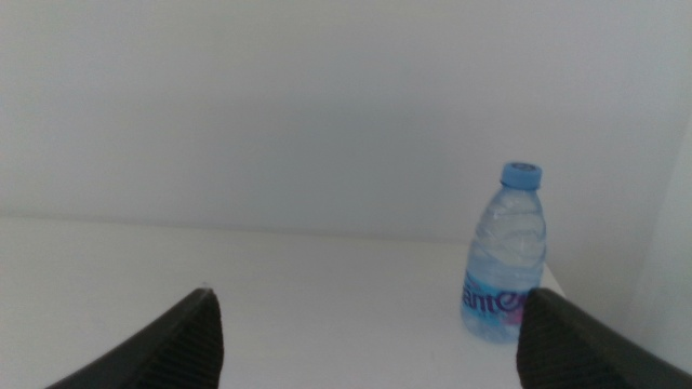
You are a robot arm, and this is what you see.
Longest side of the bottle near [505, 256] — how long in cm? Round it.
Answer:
16 cm
